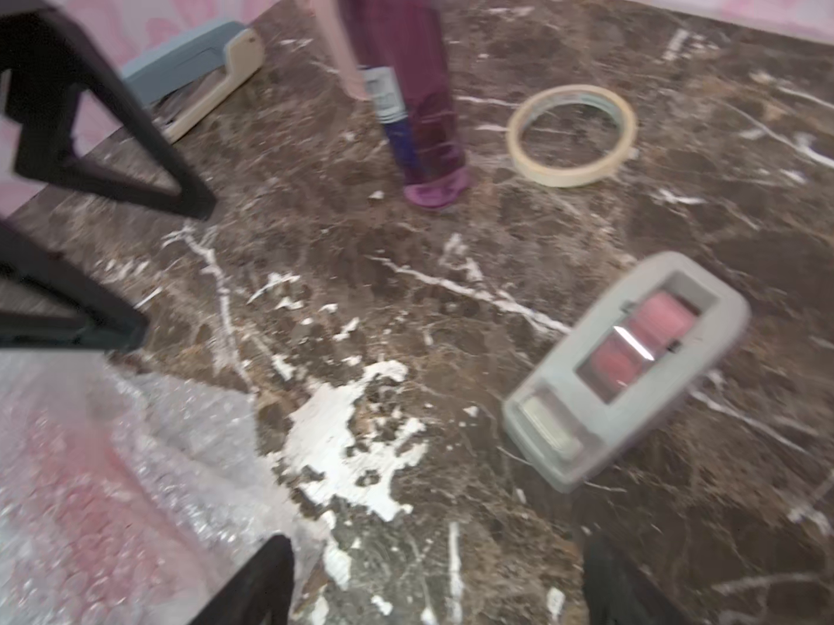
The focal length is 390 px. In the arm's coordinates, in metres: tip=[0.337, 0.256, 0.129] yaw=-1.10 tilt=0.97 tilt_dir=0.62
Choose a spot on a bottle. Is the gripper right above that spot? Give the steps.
Bottle: at (388, 10)
Spot straight below the gripper: (491, 557)
Gap right in the image ≈ -0.023 m
Gap up in the image ≈ 0.221 m
Image right, in the arm's axes = (cos(yaw), sin(yaw)) = (cos(-1.10), sin(-1.10)) = (0.454, -0.891)
Image up, in the arm's axes = (-sin(yaw), cos(yaw)) = (0.891, 0.454)
Move = gap right × image right + gap up × image up = -0.023 × (0.454, -0.891) + 0.221 × (0.891, 0.454) = (0.186, 0.121) m
New position = tip + move = (0.337, 0.256) + (0.186, 0.121) = (0.523, 0.377) m
Length of the move = √(0.186² + 0.121²) = 0.222 m
Lined up (within 0.02 m)? 0.222 ≥ 0.02, so no
